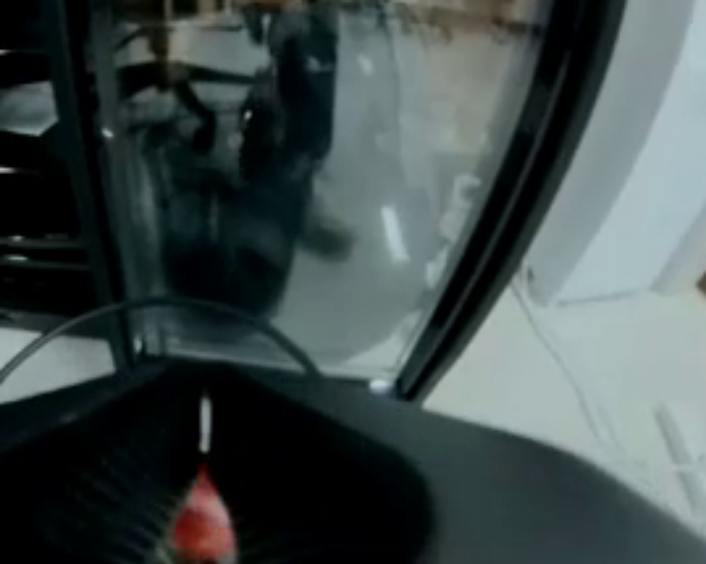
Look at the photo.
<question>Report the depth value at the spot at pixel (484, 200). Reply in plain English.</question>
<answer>The range from the camera to the spot at pixel (484, 200) is 13.3 inches.</answer>
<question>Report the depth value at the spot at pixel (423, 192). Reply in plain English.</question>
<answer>The range from the camera to the spot at pixel (423, 192) is 13.6 inches.</answer>
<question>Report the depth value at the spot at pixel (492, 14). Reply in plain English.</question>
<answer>The range from the camera to the spot at pixel (492, 14) is 9.6 inches.</answer>
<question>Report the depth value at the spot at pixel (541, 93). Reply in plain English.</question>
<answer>The range from the camera to the spot at pixel (541, 93) is 10.6 inches.</answer>
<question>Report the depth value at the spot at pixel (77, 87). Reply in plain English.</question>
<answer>The range from the camera to the spot at pixel (77, 87) is 7.5 inches.</answer>
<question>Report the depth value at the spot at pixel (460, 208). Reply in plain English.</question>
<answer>The range from the camera to the spot at pixel (460, 208) is 14.0 inches.</answer>
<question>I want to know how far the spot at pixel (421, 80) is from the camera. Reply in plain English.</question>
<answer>The spot at pixel (421, 80) is at a depth of 10.8 inches.</answer>
